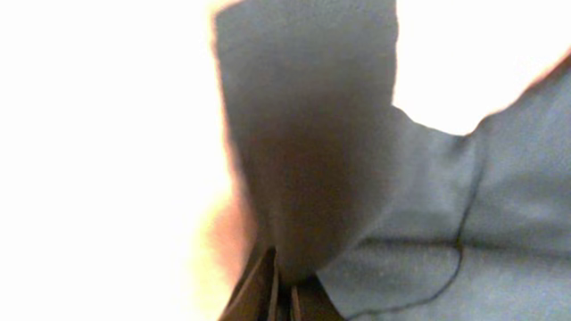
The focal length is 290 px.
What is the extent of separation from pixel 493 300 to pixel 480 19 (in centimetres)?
12.8

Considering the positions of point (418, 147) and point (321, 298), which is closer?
point (321, 298)

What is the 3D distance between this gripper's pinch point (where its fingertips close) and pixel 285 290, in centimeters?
2.5

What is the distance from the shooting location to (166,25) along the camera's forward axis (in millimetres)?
138

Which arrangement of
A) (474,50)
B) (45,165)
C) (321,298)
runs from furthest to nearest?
1. (45,165)
2. (474,50)
3. (321,298)

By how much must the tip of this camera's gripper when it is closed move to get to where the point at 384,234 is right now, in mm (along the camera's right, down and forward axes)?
(47, 1, 41)

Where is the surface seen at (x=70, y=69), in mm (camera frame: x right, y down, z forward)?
(-108, -46, 144)

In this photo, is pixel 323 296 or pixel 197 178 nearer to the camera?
pixel 323 296

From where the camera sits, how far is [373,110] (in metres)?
0.133

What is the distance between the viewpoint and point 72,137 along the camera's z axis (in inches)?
5.76

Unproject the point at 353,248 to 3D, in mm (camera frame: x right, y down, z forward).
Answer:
(32, 41, 137)

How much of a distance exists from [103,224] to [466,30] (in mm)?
197

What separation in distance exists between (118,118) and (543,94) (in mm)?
197

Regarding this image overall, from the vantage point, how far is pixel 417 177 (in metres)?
0.130

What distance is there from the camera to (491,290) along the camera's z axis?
13.2cm

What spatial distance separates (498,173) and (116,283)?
193 mm

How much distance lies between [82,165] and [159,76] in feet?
0.200

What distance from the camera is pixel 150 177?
14.3 centimetres

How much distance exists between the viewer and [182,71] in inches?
5.45

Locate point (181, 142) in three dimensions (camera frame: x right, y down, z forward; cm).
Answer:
(-5.1, -0.9, 14.0)

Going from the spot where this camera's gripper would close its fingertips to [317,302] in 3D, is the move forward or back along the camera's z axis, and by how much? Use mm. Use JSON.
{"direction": "back", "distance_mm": 34}

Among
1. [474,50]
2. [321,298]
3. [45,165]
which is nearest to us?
[321,298]

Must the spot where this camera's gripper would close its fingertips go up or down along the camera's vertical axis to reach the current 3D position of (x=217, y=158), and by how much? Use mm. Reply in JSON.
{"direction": "up", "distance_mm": 35}

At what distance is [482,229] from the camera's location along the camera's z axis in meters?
0.133

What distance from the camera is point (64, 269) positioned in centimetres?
15.1

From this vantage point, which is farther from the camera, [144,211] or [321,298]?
[144,211]

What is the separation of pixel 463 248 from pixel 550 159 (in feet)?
0.178
